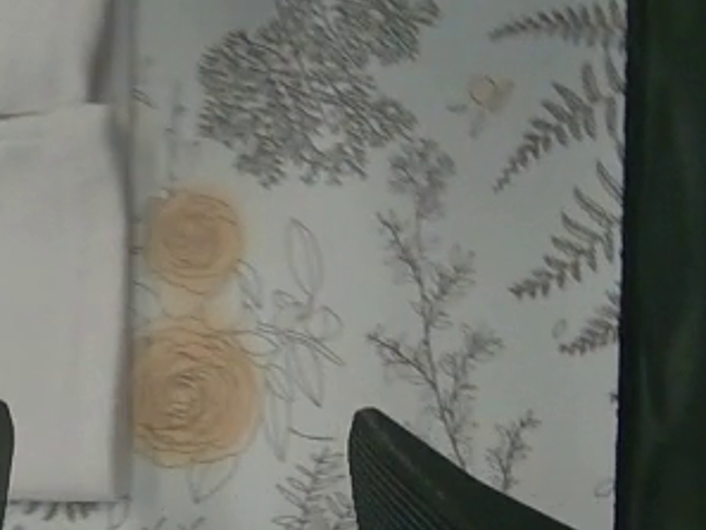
Question: Estimate the camera's range to the spot at [333, 376]. Roughly is fine.
Answer: Its depth is about 25 cm.

Question: What is the depth value of the spot at [419, 493]? Roughly is fine.
Answer: About 11 cm.

Question: I want to know how far the spot at [224, 350] is from the camera. Roughly is fine.
Answer: About 25 cm from the camera.

Question: Say how far the spot at [17, 215] is from the spot at [419, 493]. Roughly is fine.
Answer: My estimate is 18 cm.

Question: Could you estimate how far the spot at [291, 162] is from the camera? Roughly is fine.
Answer: Maybe 26 cm.

Question: Using depth, how far is the spot at [224, 350] from the spot at [645, 524]? Roughly is fine.
Answer: It comes to 12 cm.

